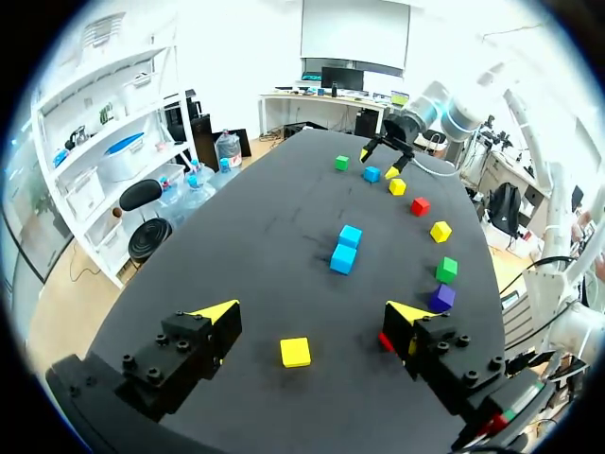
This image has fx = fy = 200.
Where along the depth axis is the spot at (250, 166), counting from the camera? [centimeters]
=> 53.8
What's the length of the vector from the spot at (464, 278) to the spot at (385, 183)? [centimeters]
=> 31.4
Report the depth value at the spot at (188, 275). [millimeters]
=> 277
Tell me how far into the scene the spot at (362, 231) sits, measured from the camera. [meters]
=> 0.367
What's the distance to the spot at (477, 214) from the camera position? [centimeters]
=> 151.8
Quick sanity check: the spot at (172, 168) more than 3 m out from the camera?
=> no
